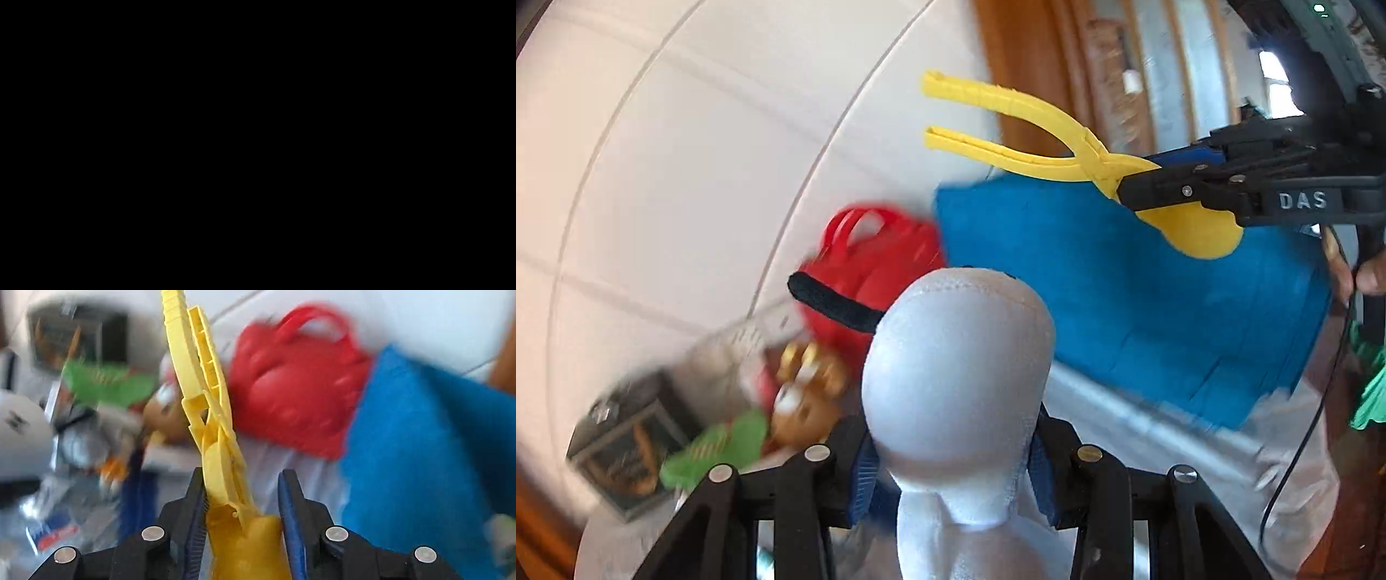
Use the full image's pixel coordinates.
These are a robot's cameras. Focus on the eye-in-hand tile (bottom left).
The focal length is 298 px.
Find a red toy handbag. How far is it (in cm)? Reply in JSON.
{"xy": [300, 388], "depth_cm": 51.5}
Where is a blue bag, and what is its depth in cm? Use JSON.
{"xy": [468, 480], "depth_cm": 18.3}
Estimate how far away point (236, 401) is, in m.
0.572
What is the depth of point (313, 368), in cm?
50.4
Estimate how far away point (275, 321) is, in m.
0.624
